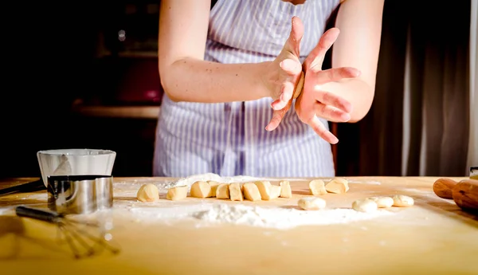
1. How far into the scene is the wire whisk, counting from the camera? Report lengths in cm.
98
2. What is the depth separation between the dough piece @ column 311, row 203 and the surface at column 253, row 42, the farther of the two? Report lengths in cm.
55
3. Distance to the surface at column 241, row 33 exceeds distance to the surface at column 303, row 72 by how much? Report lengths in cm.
34
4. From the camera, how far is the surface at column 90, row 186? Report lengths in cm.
107
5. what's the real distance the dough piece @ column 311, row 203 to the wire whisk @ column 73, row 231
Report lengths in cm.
37
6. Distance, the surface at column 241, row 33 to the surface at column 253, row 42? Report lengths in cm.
4
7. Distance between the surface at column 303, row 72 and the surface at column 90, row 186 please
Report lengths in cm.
46
